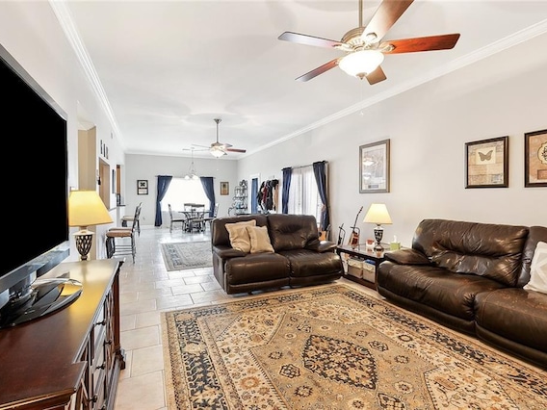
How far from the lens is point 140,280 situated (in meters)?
4.46

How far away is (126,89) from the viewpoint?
4513 mm

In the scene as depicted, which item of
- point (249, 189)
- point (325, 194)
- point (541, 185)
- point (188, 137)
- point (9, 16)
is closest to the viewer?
point (9, 16)

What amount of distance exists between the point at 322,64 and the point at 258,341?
3173mm

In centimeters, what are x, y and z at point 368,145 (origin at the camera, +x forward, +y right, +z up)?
(494, 159, 99)

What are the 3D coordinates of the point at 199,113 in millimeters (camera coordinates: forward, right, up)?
(5684, -1400, 1751)

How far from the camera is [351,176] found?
5422 mm

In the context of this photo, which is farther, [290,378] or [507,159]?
[507,159]

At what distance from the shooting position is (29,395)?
0.75 metres

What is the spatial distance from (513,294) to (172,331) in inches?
118

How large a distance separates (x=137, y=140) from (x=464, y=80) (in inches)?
316

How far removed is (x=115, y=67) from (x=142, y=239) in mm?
5768

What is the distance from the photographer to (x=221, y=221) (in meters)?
4.37

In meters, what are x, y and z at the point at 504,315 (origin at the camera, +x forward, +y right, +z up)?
(2.28, 1.79, -0.85)

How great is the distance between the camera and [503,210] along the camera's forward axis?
10.5 ft

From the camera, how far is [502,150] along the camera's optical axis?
3192mm

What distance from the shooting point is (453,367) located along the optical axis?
2.17m

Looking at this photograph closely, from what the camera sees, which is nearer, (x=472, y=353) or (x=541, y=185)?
(x=472, y=353)

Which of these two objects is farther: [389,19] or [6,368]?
[389,19]

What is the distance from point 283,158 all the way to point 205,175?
4.77 meters

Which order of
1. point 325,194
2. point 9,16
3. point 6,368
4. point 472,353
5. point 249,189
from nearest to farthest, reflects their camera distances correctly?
point 6,368
point 9,16
point 472,353
point 325,194
point 249,189

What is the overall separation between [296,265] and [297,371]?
5.99 ft

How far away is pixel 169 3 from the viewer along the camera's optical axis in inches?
98.1
